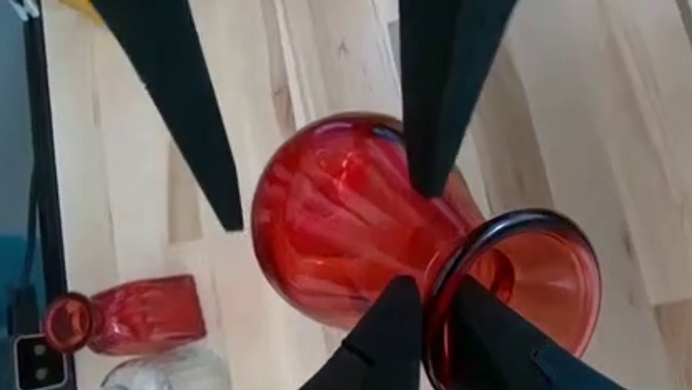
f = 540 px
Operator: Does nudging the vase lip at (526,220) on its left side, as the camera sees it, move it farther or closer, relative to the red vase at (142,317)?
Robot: farther
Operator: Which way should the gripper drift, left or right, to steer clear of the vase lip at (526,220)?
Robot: left
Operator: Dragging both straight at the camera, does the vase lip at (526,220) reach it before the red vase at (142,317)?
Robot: yes
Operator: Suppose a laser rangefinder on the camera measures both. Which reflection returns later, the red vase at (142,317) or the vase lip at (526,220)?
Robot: the red vase
